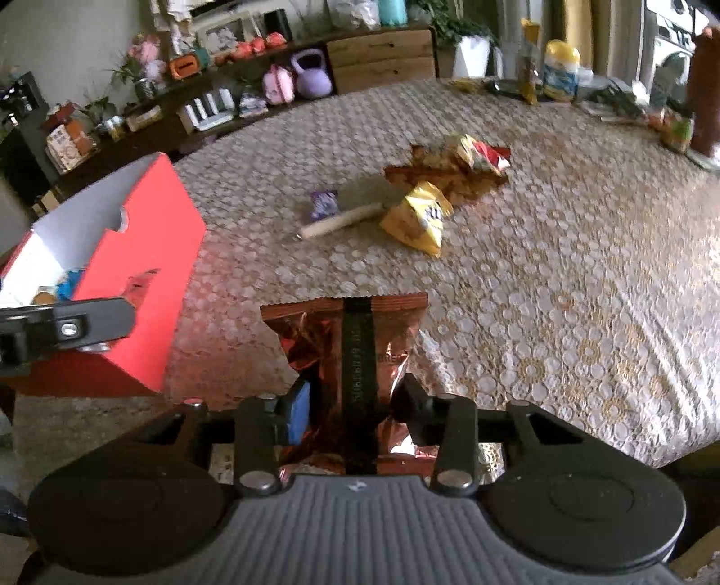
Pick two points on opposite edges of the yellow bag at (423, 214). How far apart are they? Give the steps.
Actual span ~ 5.5 cm
Edge pixels: (405, 245), (439, 189)
Span in pixels = sqrt((439 - 405)**2 + (245 - 189)**2) = 66 px
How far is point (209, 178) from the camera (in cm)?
43.9
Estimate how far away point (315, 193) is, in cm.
33.0
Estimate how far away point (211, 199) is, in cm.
39.8
